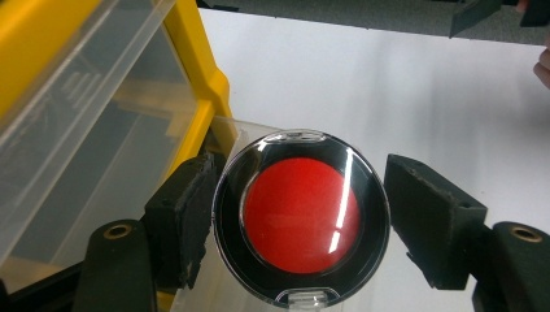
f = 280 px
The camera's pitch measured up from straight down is 28 degrees.
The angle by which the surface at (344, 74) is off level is 0 degrees.
